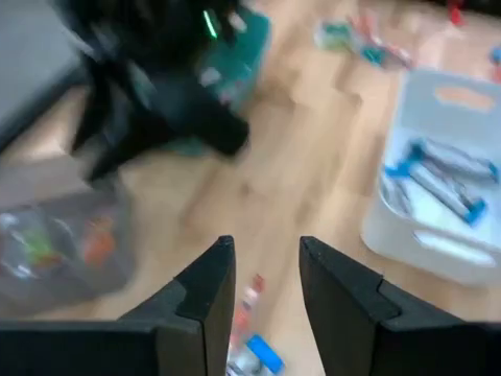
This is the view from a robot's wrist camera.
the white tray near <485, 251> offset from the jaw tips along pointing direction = 0.121 m.
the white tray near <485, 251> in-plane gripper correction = Right 0.173 m, then down 0.071 m.
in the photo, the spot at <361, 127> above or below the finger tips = Above.
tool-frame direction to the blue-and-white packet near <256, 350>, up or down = Down.
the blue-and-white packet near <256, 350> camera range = 0.271 m.
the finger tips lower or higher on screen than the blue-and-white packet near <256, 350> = Higher.
